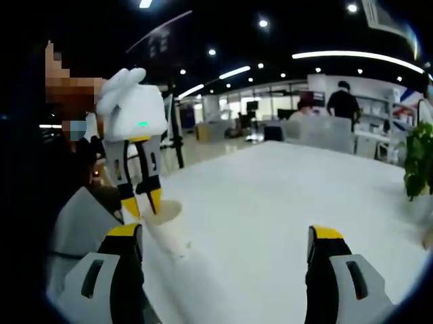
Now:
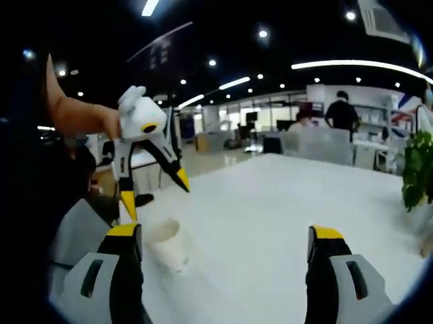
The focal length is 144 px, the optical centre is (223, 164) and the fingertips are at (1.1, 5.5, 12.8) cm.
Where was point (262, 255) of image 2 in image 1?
[264, 241]
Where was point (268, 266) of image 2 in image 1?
[271, 254]
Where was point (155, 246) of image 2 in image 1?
[158, 229]
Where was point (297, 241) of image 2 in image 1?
[298, 230]
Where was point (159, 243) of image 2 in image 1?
[162, 226]
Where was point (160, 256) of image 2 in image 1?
[162, 239]
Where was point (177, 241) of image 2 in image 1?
[180, 225]
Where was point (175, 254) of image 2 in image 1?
[178, 238]
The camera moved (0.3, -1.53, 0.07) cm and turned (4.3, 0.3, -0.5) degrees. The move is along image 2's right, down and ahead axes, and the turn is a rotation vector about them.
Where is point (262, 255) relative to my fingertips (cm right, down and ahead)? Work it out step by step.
In image 1: (264, 241)
Lens distortion: too large to triangulate
Depth: about 26.4 cm
Right of the camera: about 8.6 cm
Down from the camera: about 20.4 cm
Offset = (right, down, depth) - fingertips = (8.6, 20.4, 26.4) - (1.1, 5.5, 12.8) = (7.5, 14.9, 13.6) cm
Between the fingers? no
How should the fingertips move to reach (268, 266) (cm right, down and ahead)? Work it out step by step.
In image 1: (271, 254)
Lens distortion: too large to triangulate
Depth: about 22.8 cm
Right of the camera: about 9.3 cm
Down from the camera: about 21.2 cm
Offset = (right, down, depth) - fingertips = (9.3, 21.2, 22.8) - (1.1, 5.5, 12.8) = (8.2, 15.7, 10.0) cm
Between the fingers? no
